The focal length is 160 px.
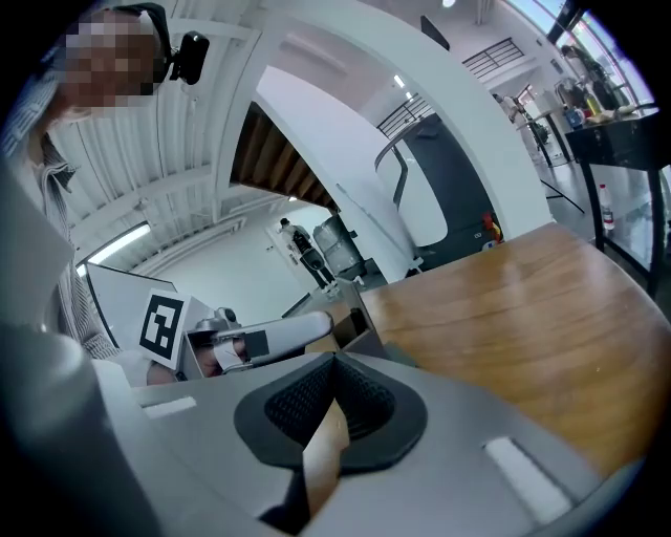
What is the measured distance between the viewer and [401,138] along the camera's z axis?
0.843 m

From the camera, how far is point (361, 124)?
2.131 meters

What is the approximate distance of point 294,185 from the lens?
2429 millimetres

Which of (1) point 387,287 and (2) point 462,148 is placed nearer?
(1) point 387,287

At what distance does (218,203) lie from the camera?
2072mm

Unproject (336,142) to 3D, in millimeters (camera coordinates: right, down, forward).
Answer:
(4, -1252, 1292)

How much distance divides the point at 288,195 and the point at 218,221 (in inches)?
53.85

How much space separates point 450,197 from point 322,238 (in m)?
1.904

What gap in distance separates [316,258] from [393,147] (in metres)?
2.090

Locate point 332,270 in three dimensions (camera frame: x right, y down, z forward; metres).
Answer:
(-0.047, -0.017, 2.690)

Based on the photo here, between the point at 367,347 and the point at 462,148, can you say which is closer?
the point at 367,347

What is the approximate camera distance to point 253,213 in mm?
3494

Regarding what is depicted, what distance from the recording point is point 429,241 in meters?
1.109

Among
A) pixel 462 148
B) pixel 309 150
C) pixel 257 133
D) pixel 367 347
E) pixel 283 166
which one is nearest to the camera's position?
pixel 367 347

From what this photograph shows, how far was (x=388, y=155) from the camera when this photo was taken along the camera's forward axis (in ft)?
3.216

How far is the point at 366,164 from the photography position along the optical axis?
1498mm

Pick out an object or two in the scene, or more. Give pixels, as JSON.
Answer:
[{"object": "holder", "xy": [351, 324]}]

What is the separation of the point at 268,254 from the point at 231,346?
3718 mm
